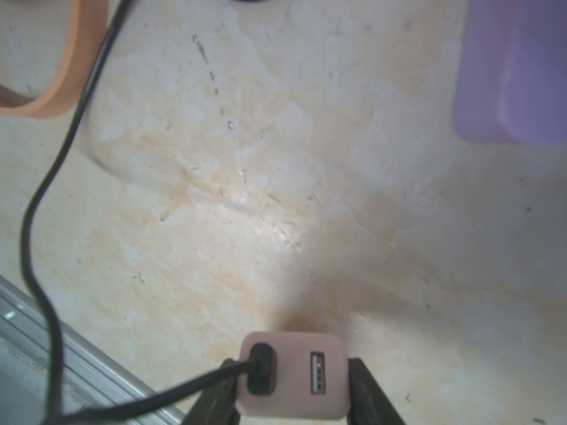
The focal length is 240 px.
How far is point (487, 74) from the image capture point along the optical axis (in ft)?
0.220

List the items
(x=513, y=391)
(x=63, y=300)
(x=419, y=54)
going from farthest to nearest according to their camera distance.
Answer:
(x=63, y=300) > (x=513, y=391) > (x=419, y=54)

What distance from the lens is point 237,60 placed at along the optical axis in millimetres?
91

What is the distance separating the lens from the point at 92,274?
161 millimetres

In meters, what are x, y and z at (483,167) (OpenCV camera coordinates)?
(0.065, -0.014, 0.076)

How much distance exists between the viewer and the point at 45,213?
158 millimetres

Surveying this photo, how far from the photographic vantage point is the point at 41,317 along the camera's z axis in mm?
200

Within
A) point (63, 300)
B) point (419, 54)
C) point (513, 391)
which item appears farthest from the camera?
point (63, 300)

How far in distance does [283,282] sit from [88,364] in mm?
188

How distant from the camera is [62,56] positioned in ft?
0.347

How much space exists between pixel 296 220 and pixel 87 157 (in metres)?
0.116

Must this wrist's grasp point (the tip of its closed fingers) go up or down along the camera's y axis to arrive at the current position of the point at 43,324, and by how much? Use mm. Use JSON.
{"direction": "down", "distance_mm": 32}

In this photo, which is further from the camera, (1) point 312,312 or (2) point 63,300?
(2) point 63,300

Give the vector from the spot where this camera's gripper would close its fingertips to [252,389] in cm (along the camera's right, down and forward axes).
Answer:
(-1.4, -0.1, -1.8)

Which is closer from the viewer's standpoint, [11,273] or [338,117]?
[338,117]

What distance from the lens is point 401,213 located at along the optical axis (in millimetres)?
88

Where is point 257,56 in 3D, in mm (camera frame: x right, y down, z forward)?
(-9, -52, 88)

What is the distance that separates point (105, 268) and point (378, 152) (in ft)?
0.563

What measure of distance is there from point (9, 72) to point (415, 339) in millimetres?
233

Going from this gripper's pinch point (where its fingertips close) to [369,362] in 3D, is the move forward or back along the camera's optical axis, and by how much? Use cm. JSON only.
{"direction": "forward", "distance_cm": 2.0}

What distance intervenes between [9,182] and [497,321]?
27.6cm

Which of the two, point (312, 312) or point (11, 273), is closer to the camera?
point (312, 312)

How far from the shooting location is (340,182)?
92mm

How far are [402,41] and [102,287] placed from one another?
0.672 feet

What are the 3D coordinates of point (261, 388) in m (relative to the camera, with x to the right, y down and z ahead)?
(-0.007, 0.053, 0.075)

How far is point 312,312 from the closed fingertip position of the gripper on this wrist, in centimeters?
2.6

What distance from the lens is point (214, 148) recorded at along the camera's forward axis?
4.12 inches
